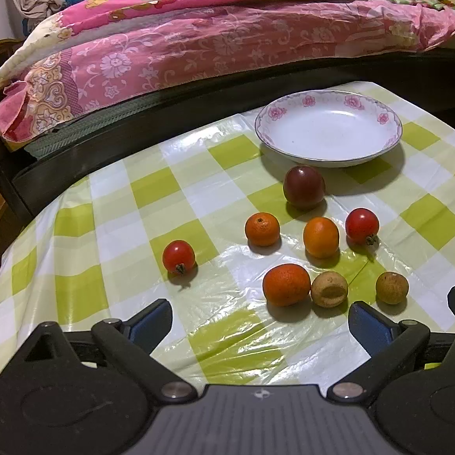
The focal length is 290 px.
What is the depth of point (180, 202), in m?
0.317
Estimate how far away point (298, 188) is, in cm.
27.1
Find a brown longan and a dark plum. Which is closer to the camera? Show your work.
Brown longan: pixel (329, 289), depth ≈ 20.6 cm
Dark plum: pixel (304, 187), depth ≈ 27.0 cm
Compare the depths: 20.6 < 27.0
Closer: brown longan
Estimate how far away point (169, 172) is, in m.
0.356
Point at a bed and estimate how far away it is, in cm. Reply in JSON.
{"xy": [220, 42], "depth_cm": 35.4}
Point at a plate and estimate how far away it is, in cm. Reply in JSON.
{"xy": [388, 118], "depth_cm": 33.6}
